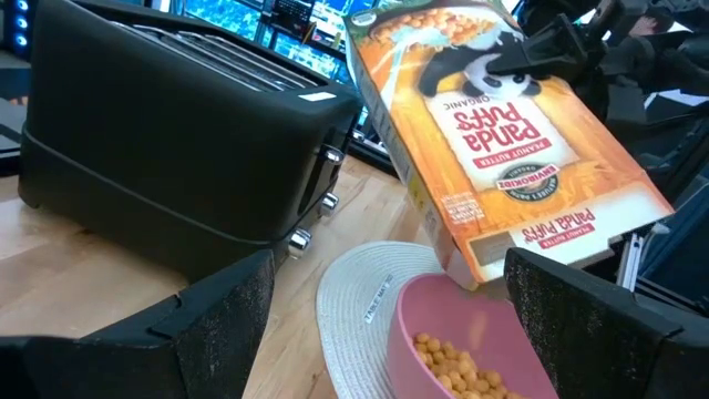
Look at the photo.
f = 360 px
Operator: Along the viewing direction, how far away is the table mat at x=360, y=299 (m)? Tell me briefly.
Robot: From where the picture was taken, the table mat at x=360, y=299 is about 0.367 meters away.
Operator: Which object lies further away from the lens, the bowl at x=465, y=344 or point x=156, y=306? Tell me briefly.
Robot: Depth comparison of the bowl at x=465, y=344 and point x=156, y=306: the farther is the bowl at x=465, y=344.
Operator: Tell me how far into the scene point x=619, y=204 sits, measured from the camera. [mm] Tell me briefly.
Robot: In this image, the depth of point x=619, y=204 is roughly 251 millimeters.
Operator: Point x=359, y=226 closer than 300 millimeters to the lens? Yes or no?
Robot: no
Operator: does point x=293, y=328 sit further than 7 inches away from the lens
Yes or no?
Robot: yes
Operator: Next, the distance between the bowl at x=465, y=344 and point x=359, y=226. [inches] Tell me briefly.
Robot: Point x=359, y=226 lies at a distance from the bowl at x=465, y=344 of about 8.9 inches.
